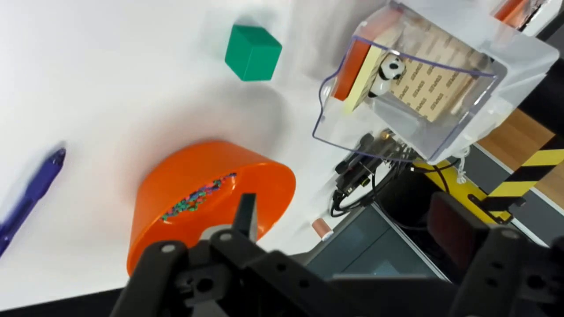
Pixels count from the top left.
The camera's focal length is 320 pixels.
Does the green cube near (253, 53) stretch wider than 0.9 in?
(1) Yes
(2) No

(1) Yes

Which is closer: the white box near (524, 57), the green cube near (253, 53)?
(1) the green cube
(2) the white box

(1) the green cube

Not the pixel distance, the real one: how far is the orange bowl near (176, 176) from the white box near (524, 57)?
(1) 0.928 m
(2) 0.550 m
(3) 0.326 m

(3) 0.326 m

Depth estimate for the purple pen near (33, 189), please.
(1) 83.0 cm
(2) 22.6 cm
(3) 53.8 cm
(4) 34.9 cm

(2) 22.6 cm

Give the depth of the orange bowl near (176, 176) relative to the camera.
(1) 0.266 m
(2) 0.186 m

(1) 0.266 m

